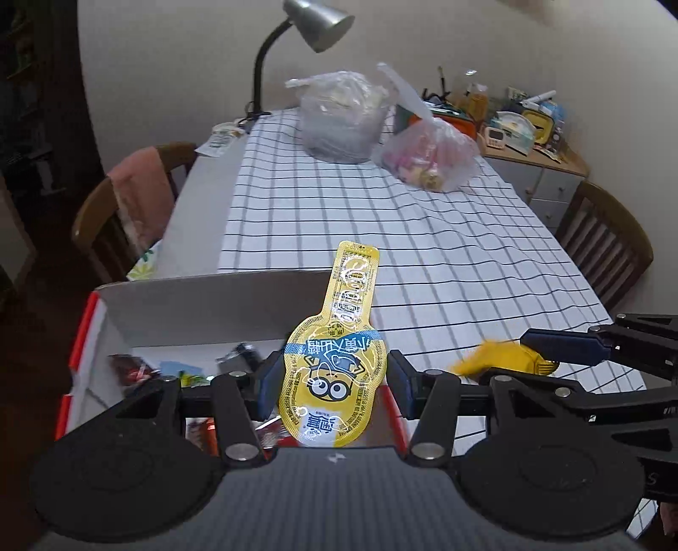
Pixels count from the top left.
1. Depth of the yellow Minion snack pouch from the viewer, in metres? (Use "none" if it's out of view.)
0.150
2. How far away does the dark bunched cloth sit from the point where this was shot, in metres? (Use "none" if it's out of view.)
none
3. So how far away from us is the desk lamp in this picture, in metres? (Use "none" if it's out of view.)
0.550
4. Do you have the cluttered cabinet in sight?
Yes
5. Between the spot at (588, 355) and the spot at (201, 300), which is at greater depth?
spot at (201, 300)
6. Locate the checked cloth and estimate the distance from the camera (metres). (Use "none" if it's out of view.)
(423, 237), 0.532 meters
